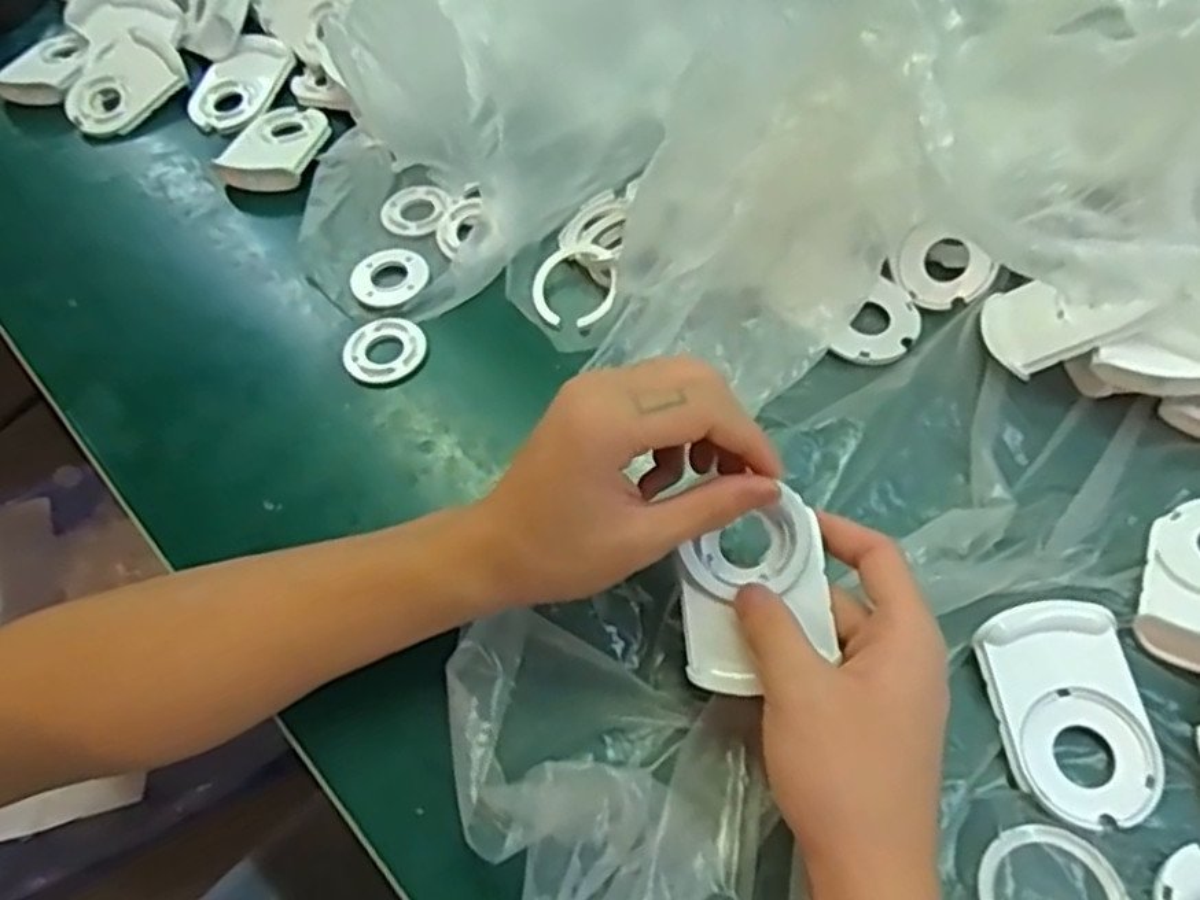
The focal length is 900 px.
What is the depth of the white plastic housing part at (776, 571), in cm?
34.8
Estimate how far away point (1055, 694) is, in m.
0.344
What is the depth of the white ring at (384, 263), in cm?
51.8
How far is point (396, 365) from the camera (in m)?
0.486
